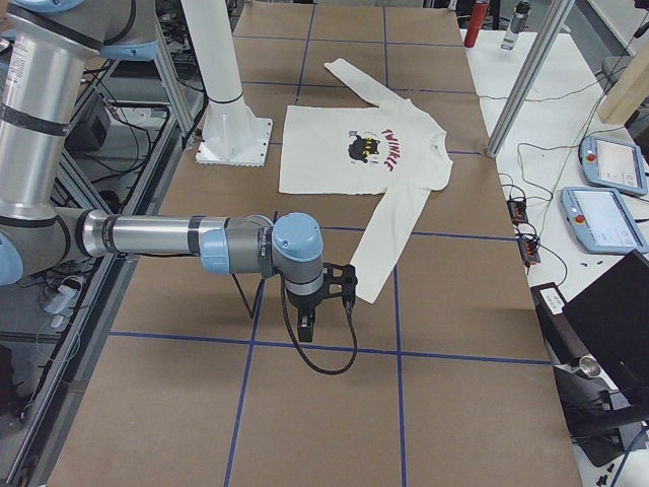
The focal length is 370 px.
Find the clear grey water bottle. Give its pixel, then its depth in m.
(518, 19), 1.968 m
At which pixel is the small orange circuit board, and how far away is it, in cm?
(516, 207), 138.6 cm
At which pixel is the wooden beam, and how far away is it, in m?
(630, 92), 1.591 m
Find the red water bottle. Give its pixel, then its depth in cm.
(478, 16), 196.7 cm
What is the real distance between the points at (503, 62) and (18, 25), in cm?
216.4
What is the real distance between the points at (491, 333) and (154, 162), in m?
2.254
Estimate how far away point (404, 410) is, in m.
0.926
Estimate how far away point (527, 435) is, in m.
0.893
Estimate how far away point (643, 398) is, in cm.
86.2
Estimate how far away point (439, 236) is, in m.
1.229
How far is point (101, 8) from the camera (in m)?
0.546
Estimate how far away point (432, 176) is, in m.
1.384
